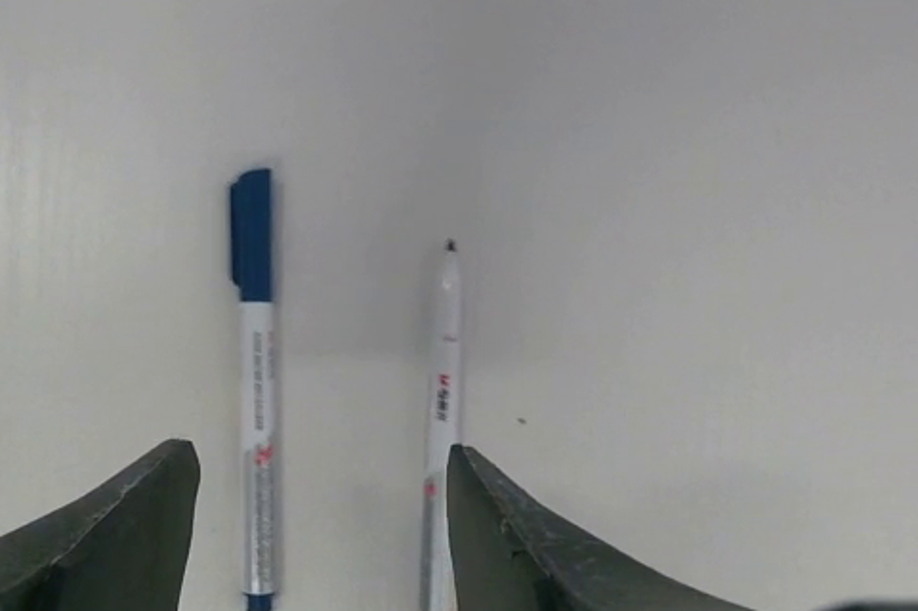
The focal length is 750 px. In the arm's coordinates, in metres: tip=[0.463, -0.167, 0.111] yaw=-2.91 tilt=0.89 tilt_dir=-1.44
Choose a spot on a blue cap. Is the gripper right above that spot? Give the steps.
Blue cap: at (252, 188)
Where the gripper would land: (323, 429)
Error right in the image ≈ -0.023 m
Error up in the image ≈ 0.077 m
Image right, in the arm's axes = (cos(yaw), sin(yaw)) = (cos(-2.91), sin(-2.91)) = (-0.973, -0.230)
Image up, in the arm's axes = (-sin(yaw), cos(yaw)) = (0.230, -0.973)
Move = error right × image right + error up × image up = -0.023 × (-0.973, -0.230) + 0.077 × (0.230, -0.973) = (0.040, -0.070) m
New position = tip + move = (0.463, -0.167) + (0.040, -0.070) = (0.503, -0.237) m
Length of the move = √(0.040² + (-0.070)²) = 0.081 m
Lined up (within 0.02 m)? 0.081 ≥ 0.02, so no
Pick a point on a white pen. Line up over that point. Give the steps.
White pen: at (443, 426)
Where the gripper would land: (323, 429)
Error right in the image ≈ 0.039 m
Error up in the image ≈ 0.001 m
Image right, in the arm's axes = (cos(yaw), sin(yaw)) = (cos(-2.91), sin(-2.91)) = (-0.973, -0.230)
Image up, in the arm's axes = (-sin(yaw), cos(yaw)) = (0.230, -0.973)
Move = error right × image right + error up × image up = 0.039 × (-0.973, -0.230) + 0.001 × (0.230, -0.973) = (-0.038, -0.010) m
New position = tip + move = (0.463, -0.167) + (-0.038, -0.010) = (0.425, -0.177) m
Length of the move = √((-0.038)² + (-0.010)²) = 0.039 m
Already lined up (within 0.02 m)? 0.039 ≥ 0.02, so no
